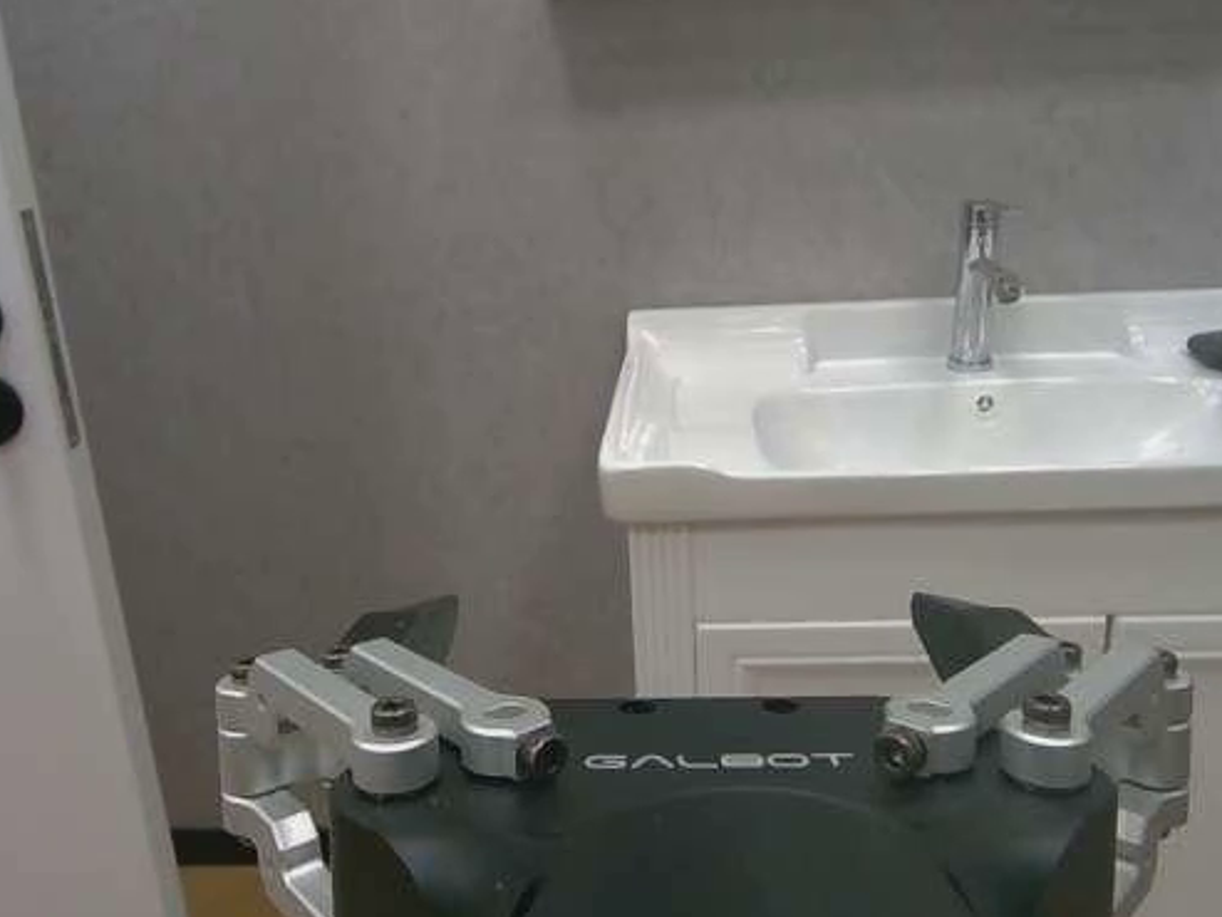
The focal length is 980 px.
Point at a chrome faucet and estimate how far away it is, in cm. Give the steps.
Location: (987, 283)
Opposite edges: (981, 370), (997, 205)
Size in the image = sqrt((997 - 981)^2 + (370 - 205)^2) = 166 px
Real size: about 18.6 cm
Depth = focal length * real size / size in the image = 980 * 18.6 / 166 = 109.8 cm
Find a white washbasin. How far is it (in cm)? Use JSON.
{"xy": [757, 412], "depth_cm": 105.6}
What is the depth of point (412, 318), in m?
1.204
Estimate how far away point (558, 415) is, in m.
1.230
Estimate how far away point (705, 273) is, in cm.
116.8
